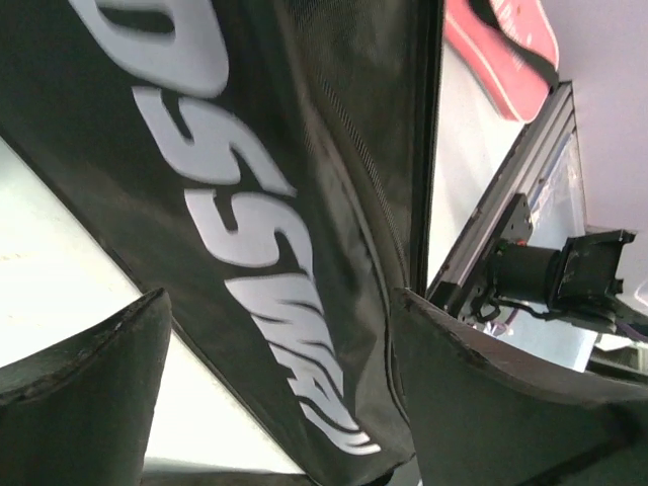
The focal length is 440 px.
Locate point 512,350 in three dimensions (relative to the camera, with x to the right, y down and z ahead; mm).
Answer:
(40, 23, 96)

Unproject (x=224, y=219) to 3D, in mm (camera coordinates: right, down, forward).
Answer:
(-39, -9, 168)

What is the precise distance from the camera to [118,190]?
176mm

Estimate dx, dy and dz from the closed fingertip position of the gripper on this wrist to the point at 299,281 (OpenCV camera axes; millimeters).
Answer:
(5, -2, 32)

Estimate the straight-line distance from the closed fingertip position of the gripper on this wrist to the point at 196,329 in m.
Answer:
0.103

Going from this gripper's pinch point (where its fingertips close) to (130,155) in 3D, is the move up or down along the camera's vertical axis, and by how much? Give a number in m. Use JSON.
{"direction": "up", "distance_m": 0.052}

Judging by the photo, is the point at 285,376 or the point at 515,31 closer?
the point at 285,376

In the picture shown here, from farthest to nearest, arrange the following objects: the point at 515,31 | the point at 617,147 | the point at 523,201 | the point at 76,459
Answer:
the point at 617,147, the point at 523,201, the point at 515,31, the point at 76,459

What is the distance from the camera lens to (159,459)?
238 millimetres

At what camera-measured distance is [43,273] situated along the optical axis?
0.183 m

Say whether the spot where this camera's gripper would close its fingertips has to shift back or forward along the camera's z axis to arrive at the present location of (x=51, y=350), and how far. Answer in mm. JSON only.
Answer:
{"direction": "back", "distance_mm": 61}

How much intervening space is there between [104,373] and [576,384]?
89mm

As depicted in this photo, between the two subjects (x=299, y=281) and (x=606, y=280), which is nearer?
(x=299, y=281)

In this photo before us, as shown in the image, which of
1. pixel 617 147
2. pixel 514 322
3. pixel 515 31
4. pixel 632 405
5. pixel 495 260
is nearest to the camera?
pixel 632 405

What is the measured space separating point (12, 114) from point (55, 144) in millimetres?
19

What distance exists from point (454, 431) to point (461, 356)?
1.8 cm

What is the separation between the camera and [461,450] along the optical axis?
92 millimetres

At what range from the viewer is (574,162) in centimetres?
69.6

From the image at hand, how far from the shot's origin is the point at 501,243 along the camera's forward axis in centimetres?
51.5

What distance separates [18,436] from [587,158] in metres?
0.816

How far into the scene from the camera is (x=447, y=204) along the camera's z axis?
0.441 meters

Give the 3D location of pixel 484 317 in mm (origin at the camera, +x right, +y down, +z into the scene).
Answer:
(179, 84, 507)

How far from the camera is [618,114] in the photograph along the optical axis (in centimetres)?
64.6

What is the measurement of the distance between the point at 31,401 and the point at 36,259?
145mm

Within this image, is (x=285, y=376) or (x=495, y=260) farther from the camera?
(x=495, y=260)

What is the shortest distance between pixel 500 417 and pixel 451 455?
0.027 metres

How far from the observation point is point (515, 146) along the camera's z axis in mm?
546
